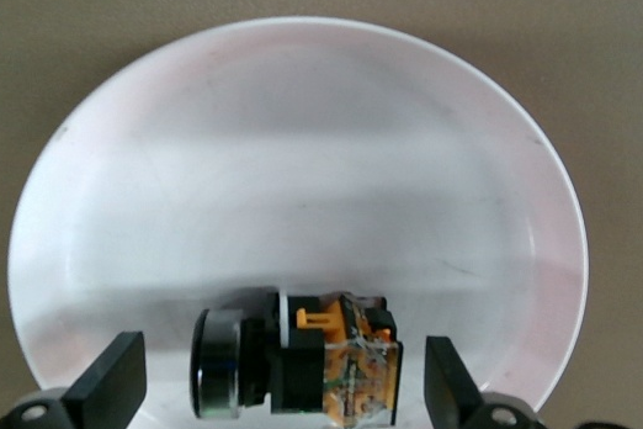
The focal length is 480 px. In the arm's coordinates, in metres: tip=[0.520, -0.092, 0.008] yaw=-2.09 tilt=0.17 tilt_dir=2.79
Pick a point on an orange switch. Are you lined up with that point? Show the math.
Orange switch: pixel (307, 369)
Going straight down, the gripper lands at: (289, 347)
Gap right in the image ≈ 0.006 m
Gap up in the image ≈ 0.003 m
Image right, in the arm's axes = (cos(yaw), sin(yaw)) = (cos(-2.09), sin(-2.09)) = (-0.496, -0.868)
Image up, in the arm's axes = (-sin(yaw), cos(yaw)) = (0.868, -0.496)
Move = gap right × image right + gap up × image up = 0.006 × (-0.496, -0.868) + 0.003 × (0.868, -0.496) = (0.000, -0.007) m
Goal = tip + move = (0.520, -0.092) + (0.000, -0.007) = (0.520, -0.099) m
Distance to move = √(0.000² + (-0.007)²) = 0.007 m
Lined up (within 0.02 m)? 0.007 < 0.02, so yes
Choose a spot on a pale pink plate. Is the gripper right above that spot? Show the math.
Pale pink plate: pixel (293, 159)
Going straight down, the gripper lands at: (289, 347)
Gap right in the image ≈ 0.003 m
Gap up in the image ≈ 0.064 m
Image right, in the arm's axes = (cos(yaw), sin(yaw)) = (cos(-2.09), sin(-2.09)) = (-0.496, -0.868)
Image up, in the arm's axes = (-sin(yaw), cos(yaw)) = (0.868, -0.496)
Move = gap right × image right + gap up × image up = 0.003 × (-0.496, -0.868) + 0.064 × (0.868, -0.496) = (0.054, -0.034) m
Goal = tip + move = (0.520, -0.092) + (0.054, -0.034) = (0.574, -0.126) m
Distance to move = √(0.054² + (-0.034)²) = 0.064 m
Lined up (within 0.02 m)? 0.064 ≥ 0.02, so no
